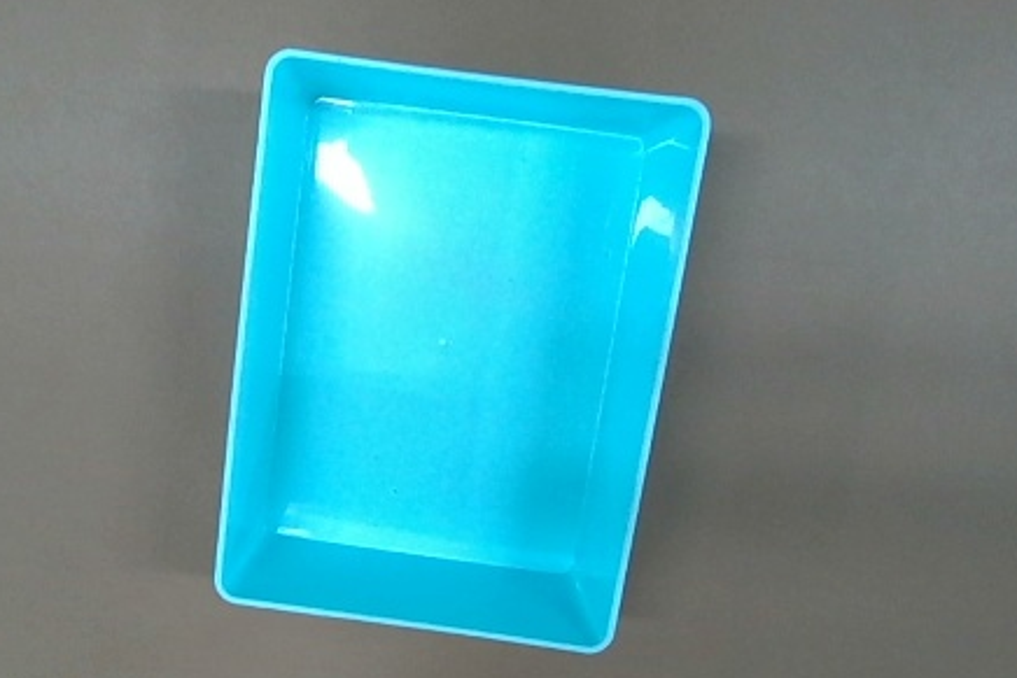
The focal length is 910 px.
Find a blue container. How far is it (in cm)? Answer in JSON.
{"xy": [465, 259], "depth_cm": 59.9}
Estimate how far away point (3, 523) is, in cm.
64.7
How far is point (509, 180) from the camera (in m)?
0.589
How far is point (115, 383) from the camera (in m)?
0.625
